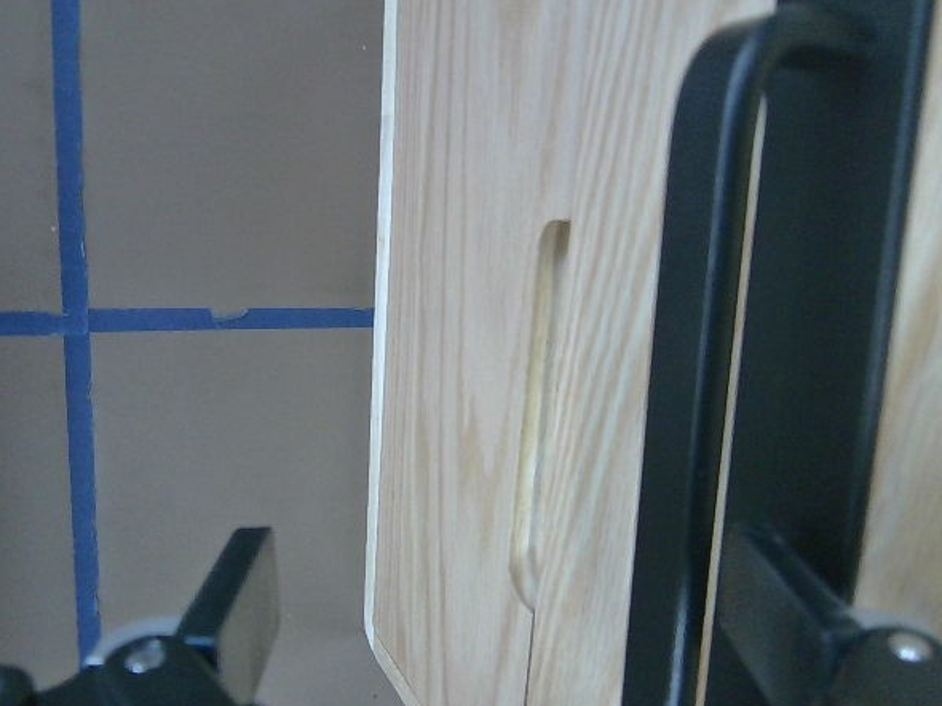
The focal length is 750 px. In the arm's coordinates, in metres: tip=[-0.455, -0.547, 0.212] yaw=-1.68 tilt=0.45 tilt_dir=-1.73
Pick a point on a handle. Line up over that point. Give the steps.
Handle: pixel (687, 385)
Spot straight below the gripper: (277, 358)
Error right in the image ≈ 0.022 m
Error up in the image ≈ 0.040 m, ignoring height (the point only appears below the landing spot because of the viewpoint)
Image right, in the arm's axes = (cos(yaw), sin(yaw)) = (cos(-1.68), sin(-1.68)) = (-0.109, -0.994)
Image up, in the arm's axes = (-sin(yaw), cos(yaw)) = (0.994, -0.109)
Move = error right × image right + error up × image up = 0.022 × (-0.109, -0.994) + 0.040 × (0.994, -0.109) = (0.037, -0.026) m
New position = tip + move = (-0.455, -0.547) + (0.037, -0.026) = (-0.418, -0.573) m
Length of the move = √(0.037² + (-0.026)²) = 0.045 m
Lined up before the move (within 0.02 m)? 0.045 ≥ 0.02, so no
